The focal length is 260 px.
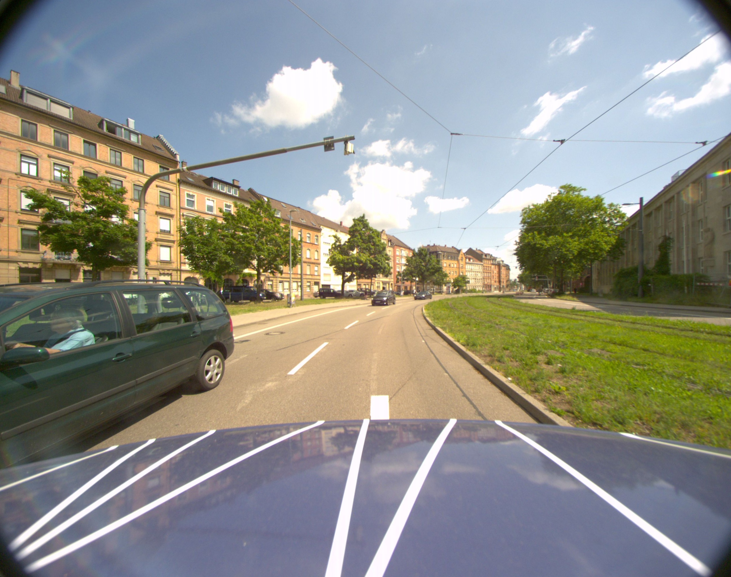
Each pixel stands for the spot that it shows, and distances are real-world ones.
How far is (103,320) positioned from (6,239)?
35.3m

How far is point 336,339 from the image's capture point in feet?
29.9

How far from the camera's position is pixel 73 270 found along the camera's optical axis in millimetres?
26080

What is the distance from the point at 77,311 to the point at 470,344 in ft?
23.4

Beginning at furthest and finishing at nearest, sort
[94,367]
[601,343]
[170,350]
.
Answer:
[601,343] → [170,350] → [94,367]

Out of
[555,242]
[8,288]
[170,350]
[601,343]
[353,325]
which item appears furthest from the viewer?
[555,242]

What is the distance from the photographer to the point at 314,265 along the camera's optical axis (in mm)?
54625

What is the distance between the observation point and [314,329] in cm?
1169

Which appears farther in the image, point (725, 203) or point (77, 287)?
point (77, 287)

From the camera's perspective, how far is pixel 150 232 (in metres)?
31.3

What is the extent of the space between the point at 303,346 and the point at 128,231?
16.8 meters

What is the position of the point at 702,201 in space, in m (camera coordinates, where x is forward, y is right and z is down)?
(23.15, 30.24, -8.07)

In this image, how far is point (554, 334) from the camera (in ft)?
28.9

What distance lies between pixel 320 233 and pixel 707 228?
52.7m

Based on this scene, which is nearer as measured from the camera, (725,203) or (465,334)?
(465,334)

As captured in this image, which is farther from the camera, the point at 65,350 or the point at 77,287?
the point at 77,287

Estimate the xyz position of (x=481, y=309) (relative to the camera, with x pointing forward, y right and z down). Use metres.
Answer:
(18.46, 8.25, 1.31)

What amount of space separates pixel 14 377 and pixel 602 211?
4966cm

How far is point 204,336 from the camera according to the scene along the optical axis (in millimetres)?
4017

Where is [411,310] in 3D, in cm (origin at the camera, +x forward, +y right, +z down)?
(2136, 372, 155)

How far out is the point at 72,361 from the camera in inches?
100

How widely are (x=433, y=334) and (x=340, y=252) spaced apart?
3213 centimetres

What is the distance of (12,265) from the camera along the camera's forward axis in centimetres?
2301
